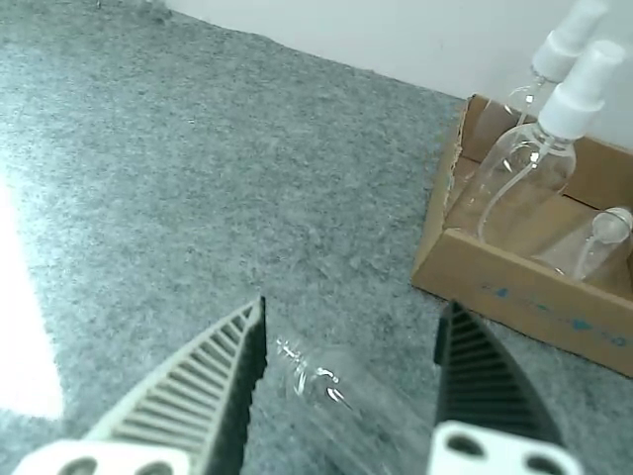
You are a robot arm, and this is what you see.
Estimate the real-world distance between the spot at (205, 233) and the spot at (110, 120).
13.7 cm
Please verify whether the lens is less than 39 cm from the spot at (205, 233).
yes
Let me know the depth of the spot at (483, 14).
45.8 cm
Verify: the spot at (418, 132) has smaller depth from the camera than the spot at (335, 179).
no
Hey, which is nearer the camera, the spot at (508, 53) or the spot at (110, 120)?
the spot at (110, 120)
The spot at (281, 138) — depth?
38.1 cm
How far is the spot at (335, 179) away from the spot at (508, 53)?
27.4 cm
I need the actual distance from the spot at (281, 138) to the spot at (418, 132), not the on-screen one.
14.0 cm
